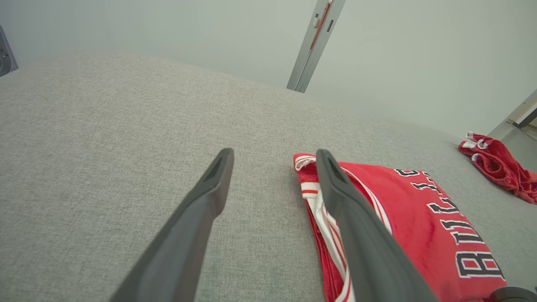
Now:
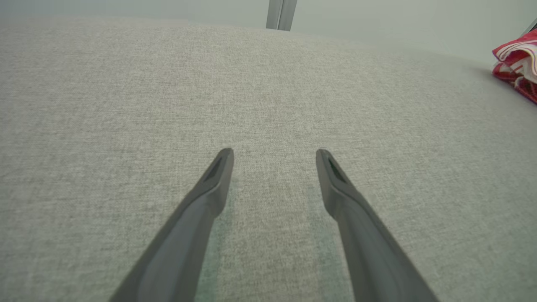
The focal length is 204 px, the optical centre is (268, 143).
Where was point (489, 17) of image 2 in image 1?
[476, 100]
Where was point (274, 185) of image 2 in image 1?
[283, 186]
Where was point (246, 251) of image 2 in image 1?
[266, 212]
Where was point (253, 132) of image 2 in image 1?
[275, 158]
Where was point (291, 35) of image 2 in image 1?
[306, 99]
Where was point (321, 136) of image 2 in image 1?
hidden
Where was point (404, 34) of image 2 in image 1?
[400, 103]
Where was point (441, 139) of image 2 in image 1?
hidden
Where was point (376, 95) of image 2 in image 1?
[353, 150]
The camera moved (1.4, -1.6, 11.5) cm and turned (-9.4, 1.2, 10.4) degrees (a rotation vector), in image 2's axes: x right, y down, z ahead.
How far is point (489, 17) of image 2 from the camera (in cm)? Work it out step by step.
Same point in image 1: (476, 100)
Lens distortion: too large to triangulate
Depth ≈ 67.1 cm
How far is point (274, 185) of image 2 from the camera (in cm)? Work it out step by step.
Same point in image 1: (283, 186)
Lens distortion: small
Corrected for the turn = (283, 186) rotated by (9.4, -1.2, -10.4) degrees = (283, 149)
Disparity in y = 149 - 185 = -36 px
Pixels from centre = 149 - 143 = 6 px
Depth = (focal length * move down - pixels from centre * move ahead) / disparity = (204 * (-1.6) - 6 * 11.5) / (-36) = (-326.4 - 69) / (-36) = -395.4 / (-36) = 11.0 cm
